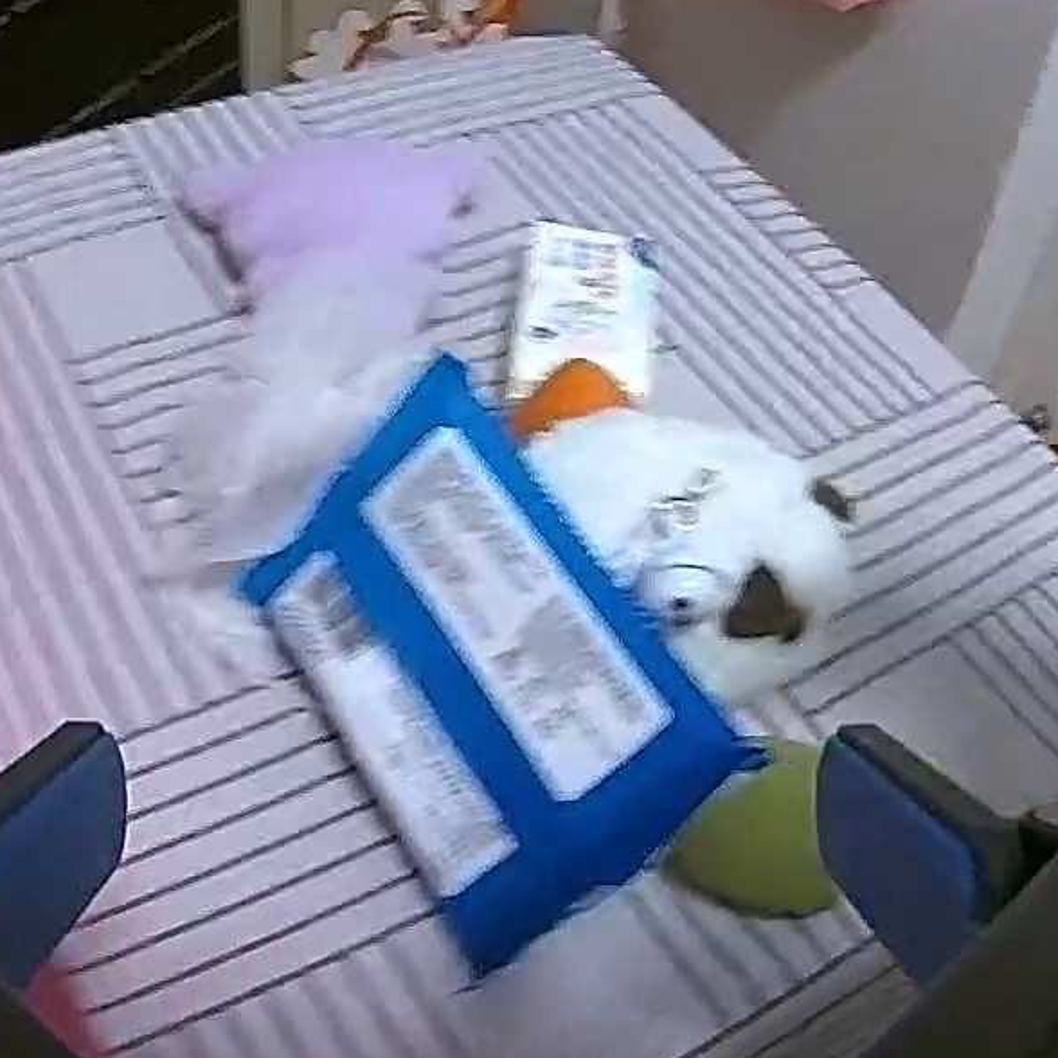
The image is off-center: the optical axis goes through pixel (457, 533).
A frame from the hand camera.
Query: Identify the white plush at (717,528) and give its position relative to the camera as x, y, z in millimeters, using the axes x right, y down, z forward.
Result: 60, 22, 302
